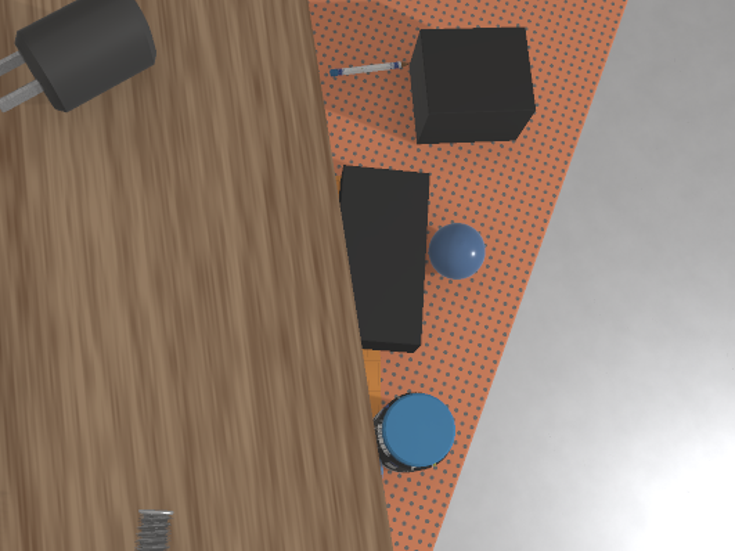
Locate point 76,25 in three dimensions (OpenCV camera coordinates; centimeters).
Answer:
(-9.9, -8.5, 30.2)

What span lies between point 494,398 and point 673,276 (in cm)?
42.3

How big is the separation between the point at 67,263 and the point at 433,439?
1.601ft

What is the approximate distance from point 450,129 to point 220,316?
0.623m

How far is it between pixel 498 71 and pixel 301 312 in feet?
2.028

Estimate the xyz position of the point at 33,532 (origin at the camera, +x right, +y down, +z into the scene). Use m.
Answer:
(-0.113, 0.087, 0.297)

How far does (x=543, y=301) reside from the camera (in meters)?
1.636

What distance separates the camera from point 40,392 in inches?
12.14

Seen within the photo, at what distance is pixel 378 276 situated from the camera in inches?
33.34

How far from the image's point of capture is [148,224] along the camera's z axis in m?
0.327

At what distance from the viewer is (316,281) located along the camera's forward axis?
0.328 m

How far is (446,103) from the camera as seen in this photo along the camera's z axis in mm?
869

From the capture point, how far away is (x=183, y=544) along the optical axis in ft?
0.986

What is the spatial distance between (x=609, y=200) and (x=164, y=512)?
152.6cm

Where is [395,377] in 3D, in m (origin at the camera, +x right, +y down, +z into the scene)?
(0.028, 0.102, 0.876)

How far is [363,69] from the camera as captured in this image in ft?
3.105

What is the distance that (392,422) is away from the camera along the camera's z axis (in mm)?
755
